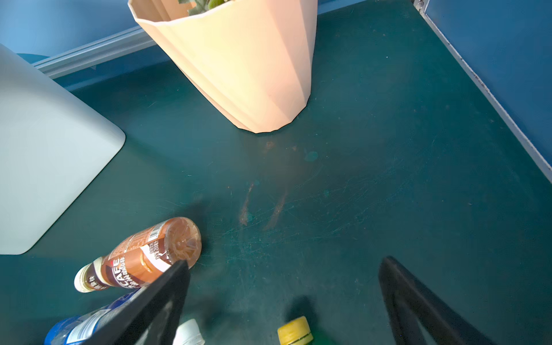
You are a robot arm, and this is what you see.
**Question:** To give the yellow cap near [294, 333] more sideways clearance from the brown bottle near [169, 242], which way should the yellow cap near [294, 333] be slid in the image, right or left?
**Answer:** Right

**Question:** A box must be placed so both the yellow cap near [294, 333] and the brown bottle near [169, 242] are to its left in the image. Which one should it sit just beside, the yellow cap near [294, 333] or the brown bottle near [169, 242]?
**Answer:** The yellow cap

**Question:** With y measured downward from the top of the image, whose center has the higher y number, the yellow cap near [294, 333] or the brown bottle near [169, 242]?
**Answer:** The yellow cap

